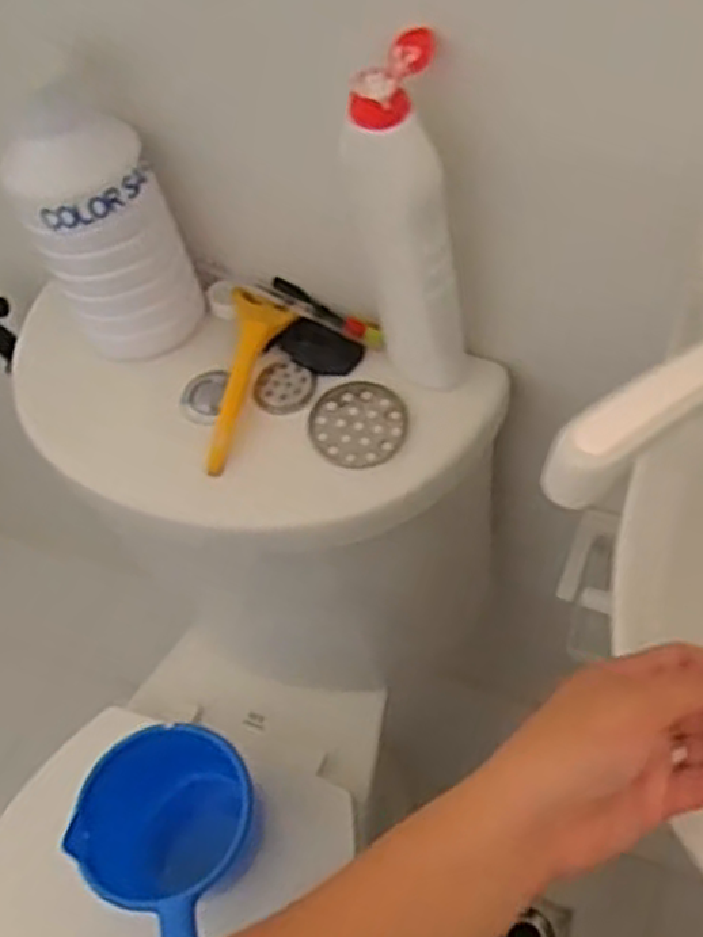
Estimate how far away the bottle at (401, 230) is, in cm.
63.1
